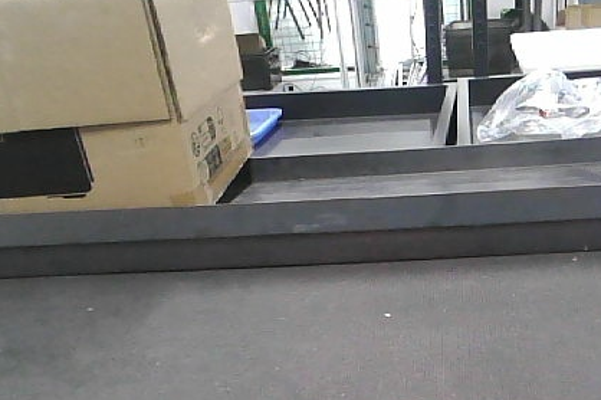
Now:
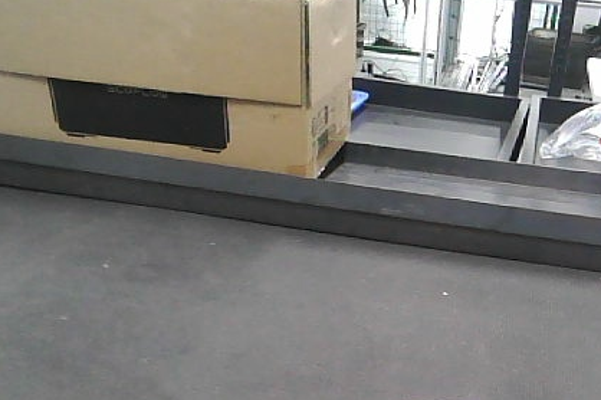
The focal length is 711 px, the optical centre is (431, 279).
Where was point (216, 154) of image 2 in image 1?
[80, 199]
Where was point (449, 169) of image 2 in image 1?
[374, 168]
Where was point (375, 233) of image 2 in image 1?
[294, 258]
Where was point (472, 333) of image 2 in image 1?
[427, 358]
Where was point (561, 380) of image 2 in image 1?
[550, 399]
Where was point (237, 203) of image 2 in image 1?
[118, 253]
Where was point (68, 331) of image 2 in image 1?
out of view
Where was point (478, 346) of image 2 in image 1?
[437, 374]
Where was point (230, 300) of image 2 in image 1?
[111, 377]
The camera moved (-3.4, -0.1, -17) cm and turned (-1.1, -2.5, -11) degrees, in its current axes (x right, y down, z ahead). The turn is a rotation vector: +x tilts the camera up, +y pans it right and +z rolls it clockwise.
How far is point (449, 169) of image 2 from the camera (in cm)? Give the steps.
Match in image 1: (374, 168)
Lens distortion: small
With the camera's turn undone = (374, 168) rotated by (1.1, 2.5, 11) degrees = (428, 148)
Parallax in x = 428 - 449 = -21 px
Pixels from centre = 428 - 431 = -3 px
Depth = (focal length * move right - pixels from centre * move ahead) / parallax = (711 * (-3.4) - (-3) * (-17)) / (-21) = (-2417.4 - 51) / (-21) = -2468.4 / (-21) = 117.5 cm
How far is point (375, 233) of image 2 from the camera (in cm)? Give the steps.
Match in image 1: (294, 258)
Lens distortion: small
With the camera's turn undone = (294, 258) rotated by (1.1, 2.5, 11) degrees = (333, 222)
Parallax in x = 333 - 375 = -42 px
Pixels from centre = 333 - 431 = -98 px
Depth = (focal length * move right - pixels from centre * move ahead) / parallax = (711 * (-3.4) - (-98) * (-17)) / (-42) = (-2417.4 - 1666) / (-42) = -4083.4 / (-42) = 97.2 cm
